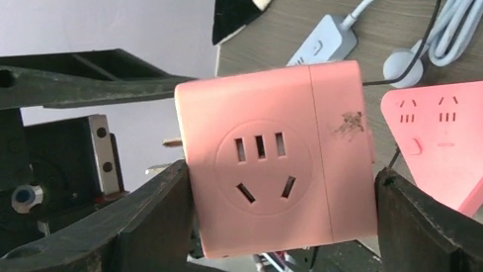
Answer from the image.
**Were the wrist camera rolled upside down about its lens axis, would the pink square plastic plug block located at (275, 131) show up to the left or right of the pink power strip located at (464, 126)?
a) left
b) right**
b

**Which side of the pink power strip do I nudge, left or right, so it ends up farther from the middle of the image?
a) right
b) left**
b

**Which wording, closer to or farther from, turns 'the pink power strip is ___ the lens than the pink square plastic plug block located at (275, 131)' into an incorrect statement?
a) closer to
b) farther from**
a

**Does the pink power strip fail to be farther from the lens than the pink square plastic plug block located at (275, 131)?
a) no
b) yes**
a

